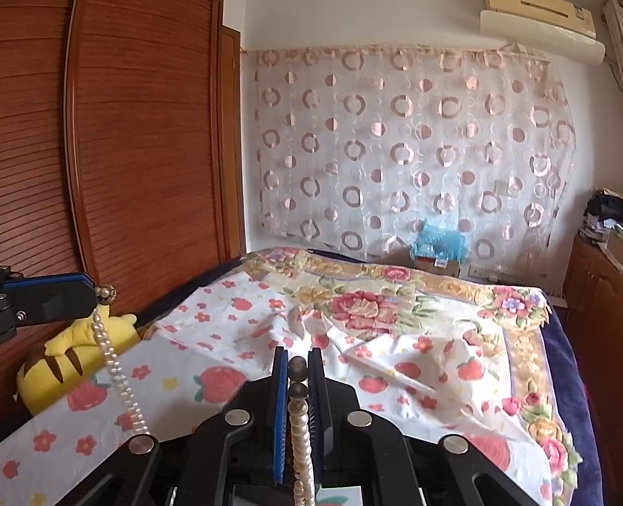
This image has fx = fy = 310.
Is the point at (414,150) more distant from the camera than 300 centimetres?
No.
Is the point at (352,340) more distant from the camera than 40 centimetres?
Yes.
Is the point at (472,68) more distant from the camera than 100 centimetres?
Yes.
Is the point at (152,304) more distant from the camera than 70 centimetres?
Yes.
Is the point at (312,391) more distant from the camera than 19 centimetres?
No.
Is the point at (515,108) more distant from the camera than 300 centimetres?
No.
